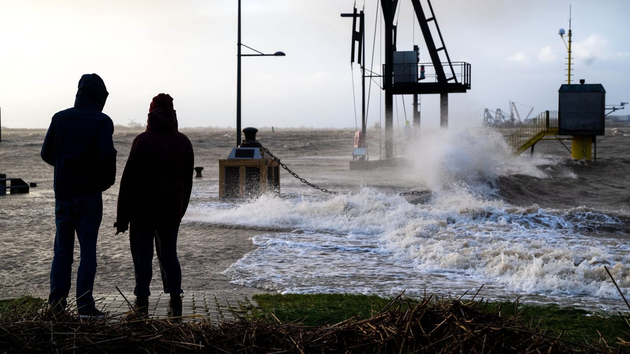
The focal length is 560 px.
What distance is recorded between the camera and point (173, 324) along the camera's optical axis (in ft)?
8.47

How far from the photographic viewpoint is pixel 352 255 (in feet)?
27.9

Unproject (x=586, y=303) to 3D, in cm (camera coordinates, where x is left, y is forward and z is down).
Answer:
(-280, 580, 131)

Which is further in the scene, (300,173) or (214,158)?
(214,158)

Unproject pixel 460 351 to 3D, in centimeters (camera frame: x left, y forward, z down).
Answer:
(-54, 208, 65)

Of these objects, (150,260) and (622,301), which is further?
(622,301)

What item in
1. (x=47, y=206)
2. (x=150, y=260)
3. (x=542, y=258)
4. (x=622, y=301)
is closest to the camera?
(x=150, y=260)

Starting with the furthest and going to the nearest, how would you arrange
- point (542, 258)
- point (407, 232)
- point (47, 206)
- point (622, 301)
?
point (47, 206), point (407, 232), point (542, 258), point (622, 301)

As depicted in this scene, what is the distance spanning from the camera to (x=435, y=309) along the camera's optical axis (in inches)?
91.7

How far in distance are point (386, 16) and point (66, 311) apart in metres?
28.8

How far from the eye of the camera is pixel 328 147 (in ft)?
232

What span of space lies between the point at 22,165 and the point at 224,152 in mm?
22701

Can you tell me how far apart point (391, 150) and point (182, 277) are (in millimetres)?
27421

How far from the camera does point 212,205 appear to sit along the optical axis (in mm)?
14875

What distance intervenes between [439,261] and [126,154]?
45366 millimetres

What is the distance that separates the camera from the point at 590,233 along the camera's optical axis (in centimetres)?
1115

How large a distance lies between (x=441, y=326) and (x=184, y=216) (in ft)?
36.3

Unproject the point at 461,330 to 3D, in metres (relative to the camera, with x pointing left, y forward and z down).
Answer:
(-0.57, 2.18, 0.60)

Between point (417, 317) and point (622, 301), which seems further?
point (622, 301)

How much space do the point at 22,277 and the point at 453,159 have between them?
19.3m

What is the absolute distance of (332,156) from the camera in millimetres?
51406

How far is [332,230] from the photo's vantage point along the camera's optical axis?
1107 centimetres

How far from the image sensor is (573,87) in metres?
34.5
